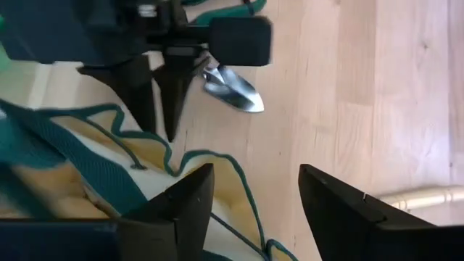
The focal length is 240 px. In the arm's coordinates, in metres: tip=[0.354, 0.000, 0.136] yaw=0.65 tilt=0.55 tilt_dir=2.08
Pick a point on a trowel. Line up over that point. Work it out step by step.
Trowel: pixel (233, 89)
Spot straight below the gripper: (233, 177)
Error right in the picture ~ 0.000 m
Error up in the picture ~ 0.096 m
Picture right, in the arm's axes = (cos(yaw), sin(yaw)) = (cos(0.65), sin(0.65)) = (0.796, 0.605)
Picture up, in the arm's axes = (-sin(yaw), cos(yaw)) = (-0.605, 0.796)
Move = error right * picture right + error up * picture up = 0.000 * (0.796, 0.605) + 0.096 * (-0.605, 0.796) = (-0.058, 0.076) m
Goal = tip + move = (0.354, 0.000) + (-0.058, 0.076) = (0.296, 0.076) m
Length of the move = sqrt((-0.058)**2 + 0.076**2) = 0.096 m
Lined up already (within 0.02 m)? 0.096 >= 0.02, so no
